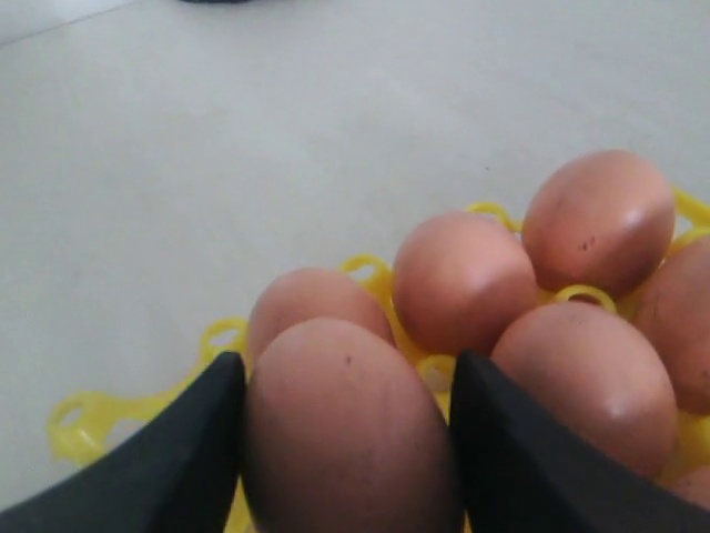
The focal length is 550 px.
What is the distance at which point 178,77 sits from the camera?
1.377 feet

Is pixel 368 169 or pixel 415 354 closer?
pixel 415 354

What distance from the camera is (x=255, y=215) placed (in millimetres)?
284

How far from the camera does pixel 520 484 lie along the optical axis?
0.08m

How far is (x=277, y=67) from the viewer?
41.0 centimetres

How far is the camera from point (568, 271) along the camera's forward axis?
0.16m

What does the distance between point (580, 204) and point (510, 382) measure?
7.6cm

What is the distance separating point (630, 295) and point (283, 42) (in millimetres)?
359

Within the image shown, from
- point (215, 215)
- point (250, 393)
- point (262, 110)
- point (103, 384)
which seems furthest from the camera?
point (262, 110)

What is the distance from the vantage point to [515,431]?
0.09m

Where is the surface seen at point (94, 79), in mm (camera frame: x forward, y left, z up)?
(436, 204, 130)

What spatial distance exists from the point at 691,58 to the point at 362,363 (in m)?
0.35

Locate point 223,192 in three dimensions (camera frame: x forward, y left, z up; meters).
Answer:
(0.303, 0.072, 0.028)

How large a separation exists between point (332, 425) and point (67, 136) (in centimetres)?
35.9

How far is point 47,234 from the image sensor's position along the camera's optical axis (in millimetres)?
296

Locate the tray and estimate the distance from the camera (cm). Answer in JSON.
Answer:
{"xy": [82, 426], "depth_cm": 15.9}

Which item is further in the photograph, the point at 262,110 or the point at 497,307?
the point at 262,110

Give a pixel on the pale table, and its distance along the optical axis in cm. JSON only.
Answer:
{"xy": [222, 133], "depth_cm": 35.0}

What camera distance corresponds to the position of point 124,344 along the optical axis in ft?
0.76
